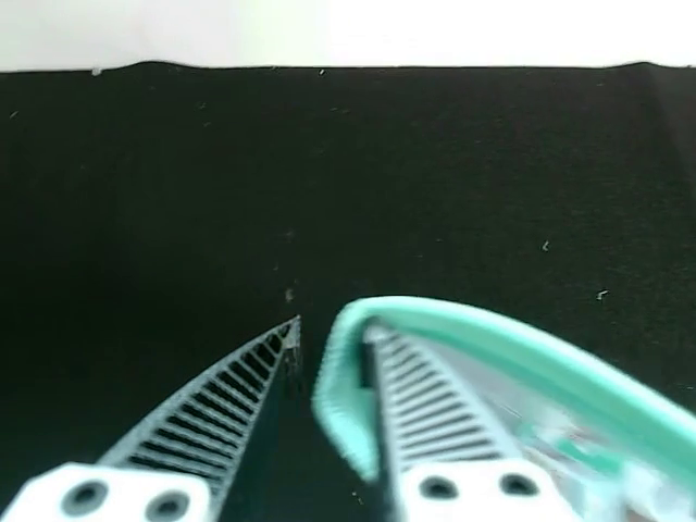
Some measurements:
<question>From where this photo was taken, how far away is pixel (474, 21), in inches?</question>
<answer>I'd estimate 14in.</answer>
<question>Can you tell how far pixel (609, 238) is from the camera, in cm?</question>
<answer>I'd say 31cm.</answer>
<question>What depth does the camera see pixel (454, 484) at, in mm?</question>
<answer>I'd say 76mm.</answer>
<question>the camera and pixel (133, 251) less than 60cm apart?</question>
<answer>yes</answer>
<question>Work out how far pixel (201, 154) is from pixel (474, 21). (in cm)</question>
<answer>It's about 21cm.</answer>
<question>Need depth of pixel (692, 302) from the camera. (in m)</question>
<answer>Approximately 0.30m.</answer>
